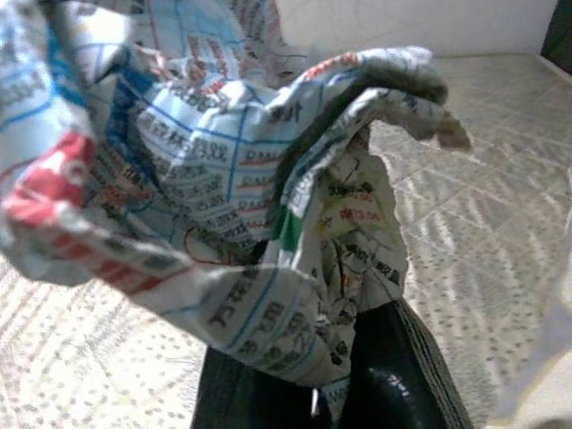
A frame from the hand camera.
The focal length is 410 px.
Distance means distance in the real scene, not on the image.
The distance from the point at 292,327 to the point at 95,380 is 0.50 m.
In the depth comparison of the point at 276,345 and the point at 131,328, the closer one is the point at 276,345.
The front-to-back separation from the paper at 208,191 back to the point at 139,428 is 0.36 m.
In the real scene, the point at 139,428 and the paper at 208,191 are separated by 0.45 m, point to point.
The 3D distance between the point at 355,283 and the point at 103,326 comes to 0.54 m.
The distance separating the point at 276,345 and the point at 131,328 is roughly 0.52 m.
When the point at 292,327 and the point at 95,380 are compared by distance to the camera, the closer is the point at 292,327.
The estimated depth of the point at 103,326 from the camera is 0.53 m.
